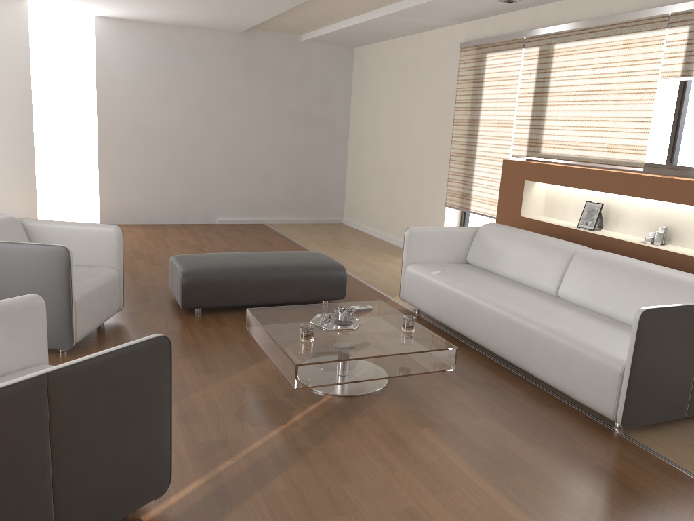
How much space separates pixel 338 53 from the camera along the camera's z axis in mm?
8445

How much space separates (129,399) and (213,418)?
3.12 ft

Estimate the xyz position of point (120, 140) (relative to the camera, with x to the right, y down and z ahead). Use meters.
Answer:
(-2.85, -1.51, 7.55)

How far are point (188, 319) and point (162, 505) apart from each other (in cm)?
216

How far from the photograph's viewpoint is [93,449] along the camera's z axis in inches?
73.4

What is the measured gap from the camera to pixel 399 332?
10.9ft

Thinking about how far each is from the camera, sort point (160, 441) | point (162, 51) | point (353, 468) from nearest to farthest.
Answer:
point (160, 441), point (353, 468), point (162, 51)

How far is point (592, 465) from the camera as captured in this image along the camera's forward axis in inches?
105

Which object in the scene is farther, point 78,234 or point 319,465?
point 78,234

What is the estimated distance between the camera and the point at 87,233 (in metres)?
4.00

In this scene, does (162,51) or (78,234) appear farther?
(162,51)

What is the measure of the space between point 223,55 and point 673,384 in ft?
22.0

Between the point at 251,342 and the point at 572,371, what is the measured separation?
1947mm

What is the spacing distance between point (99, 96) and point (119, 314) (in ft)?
13.6

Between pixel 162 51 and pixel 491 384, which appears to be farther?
pixel 162 51

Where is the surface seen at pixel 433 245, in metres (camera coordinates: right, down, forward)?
(0.69, -0.12, 4.82)

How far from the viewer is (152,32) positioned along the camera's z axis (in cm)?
743

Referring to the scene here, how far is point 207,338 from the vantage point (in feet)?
12.8

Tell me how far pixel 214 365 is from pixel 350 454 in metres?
1.19

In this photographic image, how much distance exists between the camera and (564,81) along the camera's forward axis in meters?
4.86

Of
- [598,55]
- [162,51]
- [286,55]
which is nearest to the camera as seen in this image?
[598,55]

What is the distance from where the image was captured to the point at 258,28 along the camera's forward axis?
7887 millimetres

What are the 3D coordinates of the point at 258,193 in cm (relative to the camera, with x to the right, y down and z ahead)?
(-124, -94, 842)
